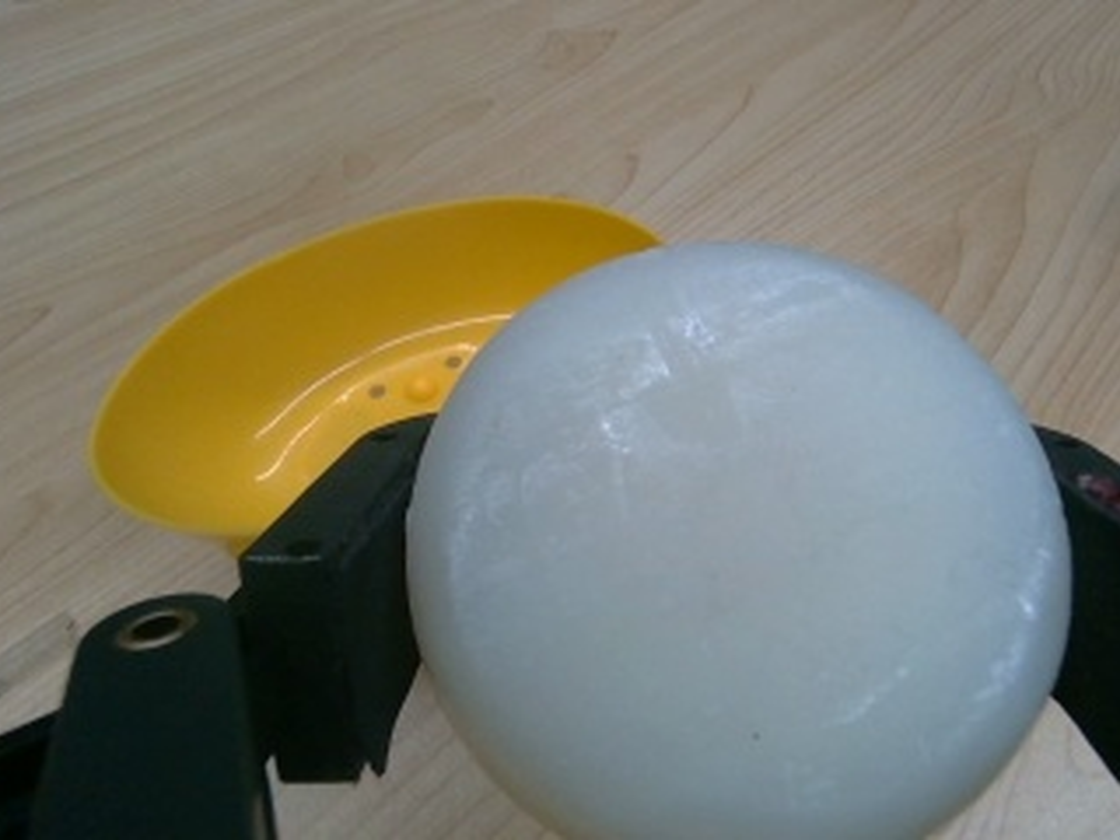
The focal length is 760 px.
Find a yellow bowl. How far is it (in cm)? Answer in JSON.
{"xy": [320, 351], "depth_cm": 18.4}
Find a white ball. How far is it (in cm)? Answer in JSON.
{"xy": [743, 551], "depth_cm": 6.6}
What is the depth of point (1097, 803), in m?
0.174
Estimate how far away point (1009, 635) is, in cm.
6.6
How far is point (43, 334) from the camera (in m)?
0.223
